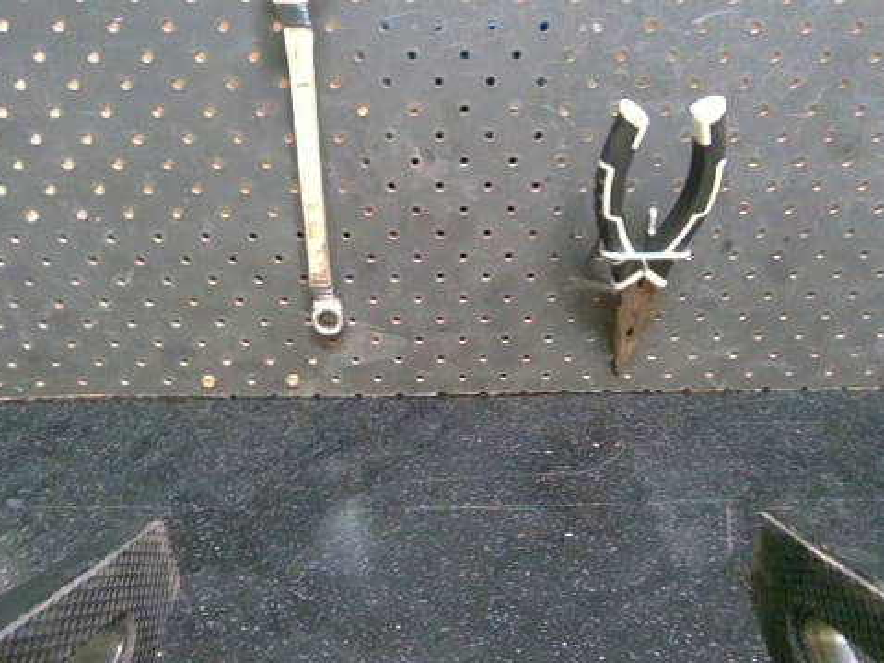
* **the pegboard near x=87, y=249 forward separation from the gripper tips along the tool axis:** 23.3 cm
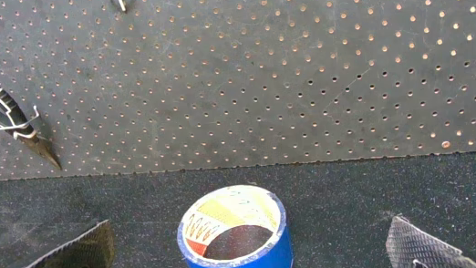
* **the pegboard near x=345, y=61 forward separation from the gripper tips along the tool axis:** 23.7 cm
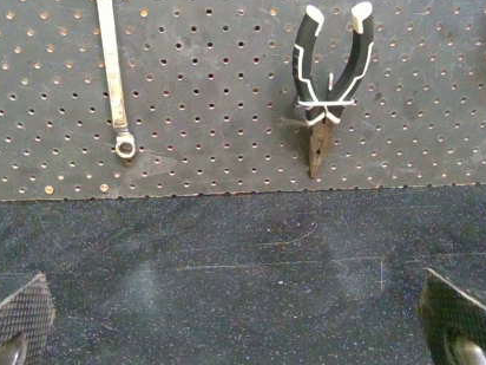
* **the pegboard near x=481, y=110 forward separation from the gripper tips along the tool axis:** 28.1 cm
